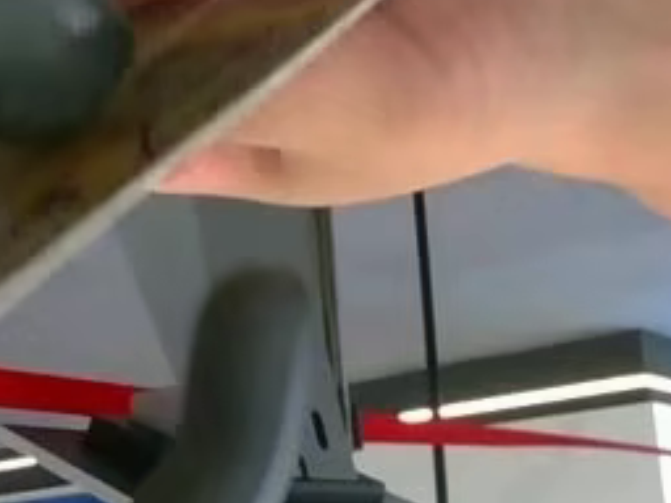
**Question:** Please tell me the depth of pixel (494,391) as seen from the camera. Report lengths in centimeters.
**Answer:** Looks like 593.3 cm.

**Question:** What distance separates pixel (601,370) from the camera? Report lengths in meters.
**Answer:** Looks like 5.691 m.

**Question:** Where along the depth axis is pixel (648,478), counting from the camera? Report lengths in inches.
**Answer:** Depth: 212.2 in.

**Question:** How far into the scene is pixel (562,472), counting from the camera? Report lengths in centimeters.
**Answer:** It's roughly 557.1 cm from the lens.

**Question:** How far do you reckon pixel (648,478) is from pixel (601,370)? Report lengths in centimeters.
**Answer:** Best guess: 56.2 cm.

